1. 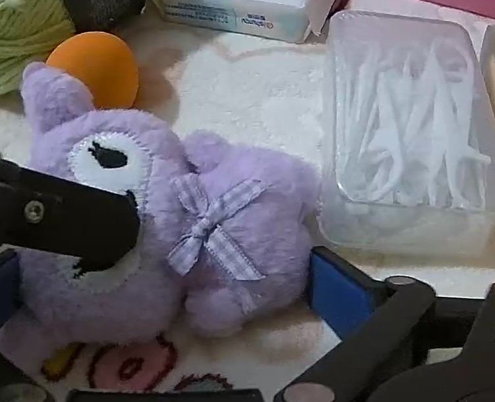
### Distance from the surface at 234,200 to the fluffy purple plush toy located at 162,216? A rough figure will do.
2cm

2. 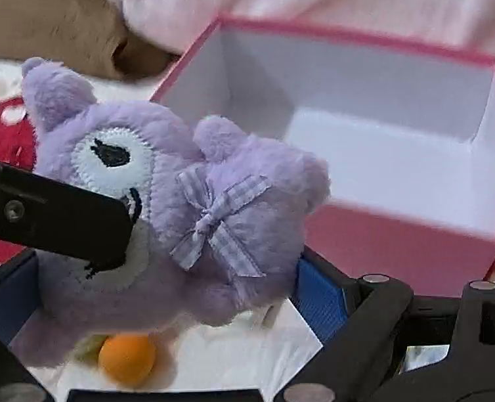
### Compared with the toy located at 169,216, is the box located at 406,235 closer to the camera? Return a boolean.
False

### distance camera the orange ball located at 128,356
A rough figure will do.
33cm

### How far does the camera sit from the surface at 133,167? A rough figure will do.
13cm

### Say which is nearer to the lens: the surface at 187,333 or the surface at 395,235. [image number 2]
The surface at 395,235

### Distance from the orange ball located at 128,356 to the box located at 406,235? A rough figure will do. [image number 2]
21cm

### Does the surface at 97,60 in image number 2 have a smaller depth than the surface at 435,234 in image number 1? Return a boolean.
False

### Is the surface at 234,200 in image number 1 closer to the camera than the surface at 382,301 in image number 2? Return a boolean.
False

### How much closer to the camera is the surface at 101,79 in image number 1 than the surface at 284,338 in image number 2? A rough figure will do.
19cm

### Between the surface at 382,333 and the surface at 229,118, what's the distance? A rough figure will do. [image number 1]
13cm

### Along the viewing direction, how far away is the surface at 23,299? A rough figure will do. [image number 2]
11cm

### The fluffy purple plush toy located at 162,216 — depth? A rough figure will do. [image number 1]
13cm

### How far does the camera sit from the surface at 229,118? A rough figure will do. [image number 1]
19cm

